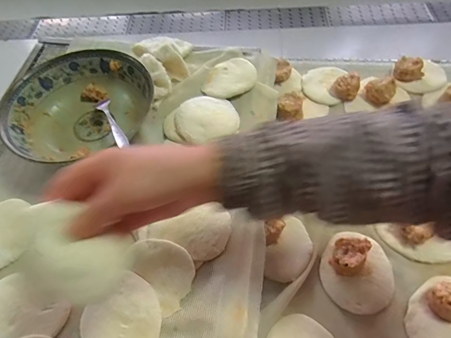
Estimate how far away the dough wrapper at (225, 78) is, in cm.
54.8
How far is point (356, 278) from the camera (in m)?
0.398
